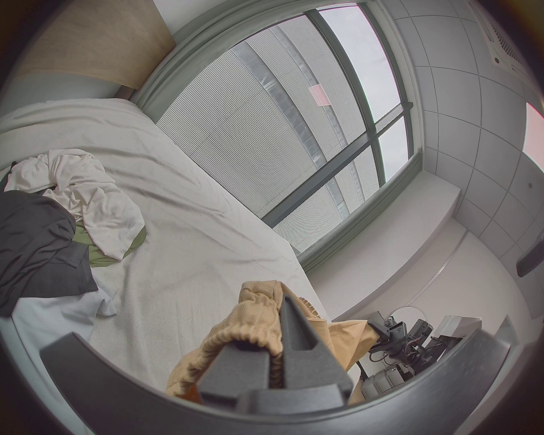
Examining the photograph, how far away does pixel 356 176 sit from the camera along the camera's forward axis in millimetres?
1548

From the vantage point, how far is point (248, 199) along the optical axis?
1398 mm

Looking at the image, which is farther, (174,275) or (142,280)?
(174,275)

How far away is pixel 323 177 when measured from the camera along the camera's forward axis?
141.0 cm

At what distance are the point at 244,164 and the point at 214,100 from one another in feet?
1.838

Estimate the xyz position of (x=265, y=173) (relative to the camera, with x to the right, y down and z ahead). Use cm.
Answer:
(-5.8, -40.3, 131.1)

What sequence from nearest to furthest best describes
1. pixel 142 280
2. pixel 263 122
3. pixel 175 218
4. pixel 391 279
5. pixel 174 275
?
pixel 142 280, pixel 174 275, pixel 175 218, pixel 263 122, pixel 391 279

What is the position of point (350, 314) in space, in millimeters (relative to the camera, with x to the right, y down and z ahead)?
(1111, 1363, 1674)

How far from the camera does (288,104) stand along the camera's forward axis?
1027 millimetres

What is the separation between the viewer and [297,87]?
96.0 cm

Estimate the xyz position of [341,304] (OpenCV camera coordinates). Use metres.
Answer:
(0.878, 1.093, 1.569)

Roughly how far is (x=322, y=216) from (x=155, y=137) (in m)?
1.711

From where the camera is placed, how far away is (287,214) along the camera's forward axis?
4.932 feet

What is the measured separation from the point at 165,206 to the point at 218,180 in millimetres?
826

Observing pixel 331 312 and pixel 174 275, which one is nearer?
pixel 174 275

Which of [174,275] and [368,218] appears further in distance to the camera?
[368,218]

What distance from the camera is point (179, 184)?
0.582m

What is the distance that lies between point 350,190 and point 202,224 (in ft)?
5.489

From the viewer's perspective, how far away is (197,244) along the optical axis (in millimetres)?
447

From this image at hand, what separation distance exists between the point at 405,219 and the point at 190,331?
2.476 meters

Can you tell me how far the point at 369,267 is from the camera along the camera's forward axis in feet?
5.290

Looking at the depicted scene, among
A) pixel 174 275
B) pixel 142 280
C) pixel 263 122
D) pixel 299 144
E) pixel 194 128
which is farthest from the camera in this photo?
pixel 299 144

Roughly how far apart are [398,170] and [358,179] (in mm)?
842
